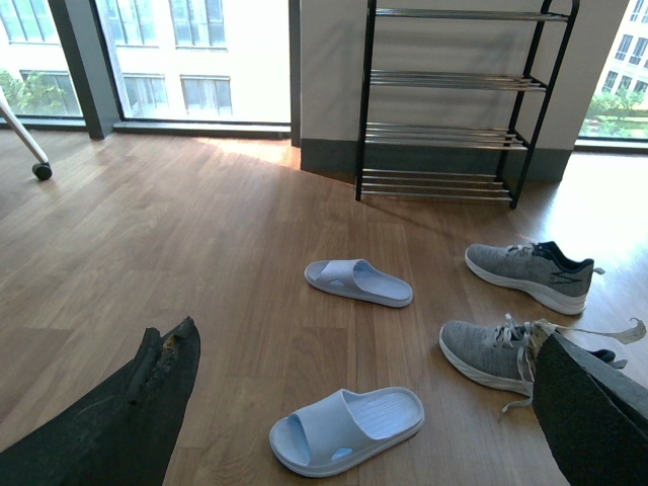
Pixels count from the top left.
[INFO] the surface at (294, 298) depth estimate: 34 in.
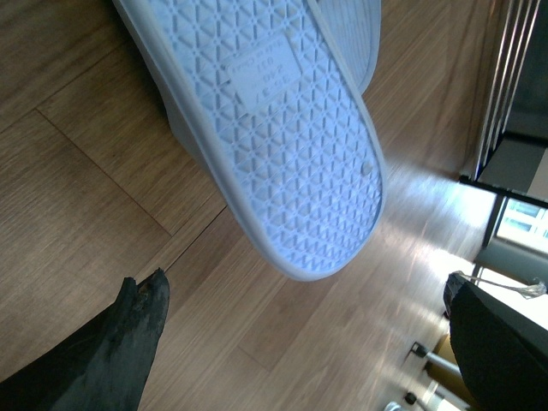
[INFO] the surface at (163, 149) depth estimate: 7 in.
